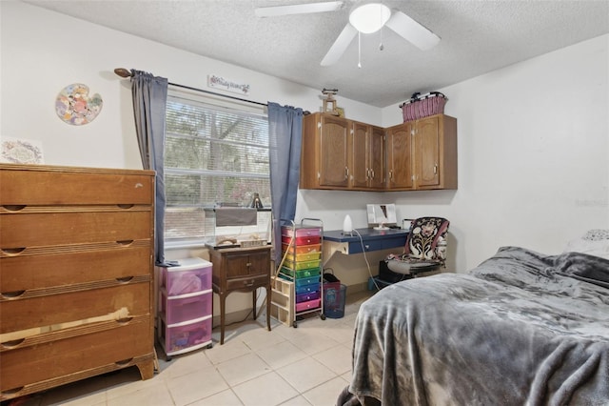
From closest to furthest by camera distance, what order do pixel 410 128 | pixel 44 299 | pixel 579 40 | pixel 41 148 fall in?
pixel 44 299 < pixel 41 148 < pixel 579 40 < pixel 410 128

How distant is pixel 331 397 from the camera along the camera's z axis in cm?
177

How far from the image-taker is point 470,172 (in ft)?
10.8

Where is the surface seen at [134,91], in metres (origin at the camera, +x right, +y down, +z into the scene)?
(-1.37, -0.90, 2.36)

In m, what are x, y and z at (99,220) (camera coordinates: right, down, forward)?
(-1.28, 0.11, 1.82)

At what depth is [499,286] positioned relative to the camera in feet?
5.23

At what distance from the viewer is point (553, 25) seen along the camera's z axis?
227 cm

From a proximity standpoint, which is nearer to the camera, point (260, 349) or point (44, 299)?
point (44, 299)

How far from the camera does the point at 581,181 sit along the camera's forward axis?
2.52 meters

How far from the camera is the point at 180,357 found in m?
2.23

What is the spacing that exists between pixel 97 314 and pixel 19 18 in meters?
2.11

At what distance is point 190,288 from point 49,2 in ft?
7.50

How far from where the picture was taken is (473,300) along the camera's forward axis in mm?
1346

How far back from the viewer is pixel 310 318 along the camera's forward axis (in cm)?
298

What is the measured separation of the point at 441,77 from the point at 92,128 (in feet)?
11.2

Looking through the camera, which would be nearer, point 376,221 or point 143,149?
point 143,149

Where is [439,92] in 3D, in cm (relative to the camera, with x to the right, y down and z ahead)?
(158, -129, 342)

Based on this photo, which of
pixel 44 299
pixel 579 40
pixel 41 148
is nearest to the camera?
pixel 44 299

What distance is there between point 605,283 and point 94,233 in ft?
9.75

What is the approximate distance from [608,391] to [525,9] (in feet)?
7.81

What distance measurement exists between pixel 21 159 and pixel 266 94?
6.93ft

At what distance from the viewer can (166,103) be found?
2.51 m

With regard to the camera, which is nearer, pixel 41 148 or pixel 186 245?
pixel 41 148
